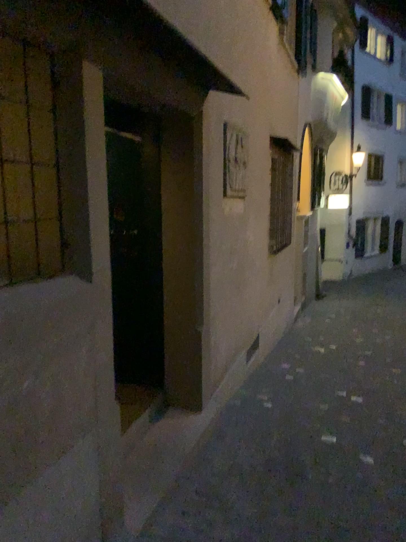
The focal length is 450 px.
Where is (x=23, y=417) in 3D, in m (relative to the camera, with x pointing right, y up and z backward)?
(-0.59, -0.50, -1.48)

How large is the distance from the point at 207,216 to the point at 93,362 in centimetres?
169

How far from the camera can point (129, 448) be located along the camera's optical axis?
2.89 m

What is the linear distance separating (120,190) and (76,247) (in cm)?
155

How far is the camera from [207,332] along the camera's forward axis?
3387 mm

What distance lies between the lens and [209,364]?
11.4 feet

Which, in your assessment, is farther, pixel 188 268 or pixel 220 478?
pixel 188 268

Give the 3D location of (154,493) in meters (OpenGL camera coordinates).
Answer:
(-0.26, -1.25, -2.47)

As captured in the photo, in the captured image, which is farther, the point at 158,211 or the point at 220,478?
the point at 158,211

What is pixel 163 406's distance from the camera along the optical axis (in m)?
3.32

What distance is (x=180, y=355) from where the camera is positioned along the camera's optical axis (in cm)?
330

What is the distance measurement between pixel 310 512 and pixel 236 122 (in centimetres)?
300

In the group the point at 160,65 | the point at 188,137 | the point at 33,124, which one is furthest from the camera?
the point at 188,137

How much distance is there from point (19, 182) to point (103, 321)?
659 millimetres

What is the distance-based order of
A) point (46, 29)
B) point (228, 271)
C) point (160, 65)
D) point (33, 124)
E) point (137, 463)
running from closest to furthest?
point (46, 29)
point (33, 124)
point (160, 65)
point (137, 463)
point (228, 271)

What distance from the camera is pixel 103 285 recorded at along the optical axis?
1886 millimetres

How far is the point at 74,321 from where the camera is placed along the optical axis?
1.73m

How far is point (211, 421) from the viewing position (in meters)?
3.40

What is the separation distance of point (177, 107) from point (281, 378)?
3.28 metres

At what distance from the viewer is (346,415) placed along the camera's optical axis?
3986 millimetres

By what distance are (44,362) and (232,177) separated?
2.70 metres

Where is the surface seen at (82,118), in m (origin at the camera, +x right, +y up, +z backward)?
(-0.46, 0.56, -1.72)

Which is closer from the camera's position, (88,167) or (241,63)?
(88,167)
